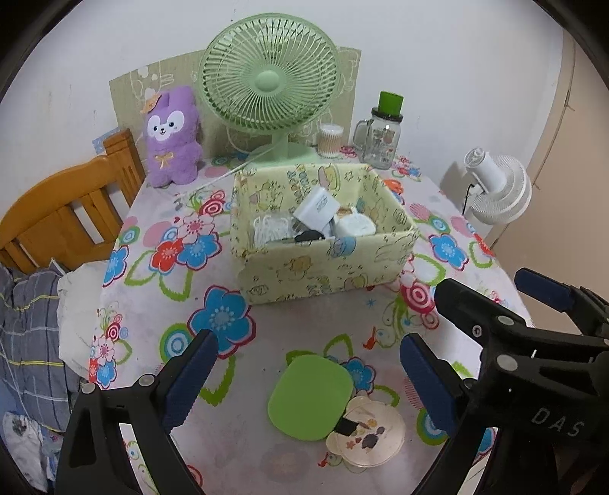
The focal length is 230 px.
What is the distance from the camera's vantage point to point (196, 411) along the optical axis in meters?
0.197

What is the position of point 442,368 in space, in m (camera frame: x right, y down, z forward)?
(0.054, 0.041, 0.075)

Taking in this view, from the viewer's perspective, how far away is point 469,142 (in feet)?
2.144

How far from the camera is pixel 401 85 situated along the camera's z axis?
0.465m

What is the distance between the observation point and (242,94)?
0.267 metres

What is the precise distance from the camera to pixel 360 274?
0.267 metres

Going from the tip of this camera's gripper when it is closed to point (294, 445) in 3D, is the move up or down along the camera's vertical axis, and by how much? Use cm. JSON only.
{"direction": "down", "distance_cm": 14.7}

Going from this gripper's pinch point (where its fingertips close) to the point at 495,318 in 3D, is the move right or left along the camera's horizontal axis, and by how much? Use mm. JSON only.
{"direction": "right", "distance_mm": 70}

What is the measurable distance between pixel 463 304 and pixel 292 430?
0.651 feet

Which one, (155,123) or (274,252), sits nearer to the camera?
(274,252)

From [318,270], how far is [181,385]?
7.29 inches

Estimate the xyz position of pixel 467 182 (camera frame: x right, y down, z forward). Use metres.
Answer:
(0.729, -0.379, 0.830)

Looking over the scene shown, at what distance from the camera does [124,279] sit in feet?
0.948

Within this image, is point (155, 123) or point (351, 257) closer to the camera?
point (351, 257)

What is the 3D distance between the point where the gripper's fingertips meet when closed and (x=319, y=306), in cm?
15.8

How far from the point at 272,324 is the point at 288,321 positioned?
0.019 meters

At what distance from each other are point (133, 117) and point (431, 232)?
2.334 ft

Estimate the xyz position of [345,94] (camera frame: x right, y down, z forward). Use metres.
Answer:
(0.097, -0.440, 0.474)

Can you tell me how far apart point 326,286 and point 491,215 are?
28.61 inches

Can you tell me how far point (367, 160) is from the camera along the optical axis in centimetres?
50.8

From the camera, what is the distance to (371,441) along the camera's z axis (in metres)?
0.182

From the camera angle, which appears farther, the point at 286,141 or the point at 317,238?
the point at 286,141

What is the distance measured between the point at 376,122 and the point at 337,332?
0.449 metres

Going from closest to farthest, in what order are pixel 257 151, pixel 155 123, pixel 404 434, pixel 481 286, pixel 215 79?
1. pixel 404 434
2. pixel 215 79
3. pixel 481 286
4. pixel 155 123
5. pixel 257 151

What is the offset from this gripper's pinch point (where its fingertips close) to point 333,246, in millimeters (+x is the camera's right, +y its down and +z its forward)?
(24, -53, 86)

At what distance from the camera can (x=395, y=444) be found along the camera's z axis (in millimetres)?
178

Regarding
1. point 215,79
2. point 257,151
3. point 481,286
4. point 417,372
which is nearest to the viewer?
point 417,372
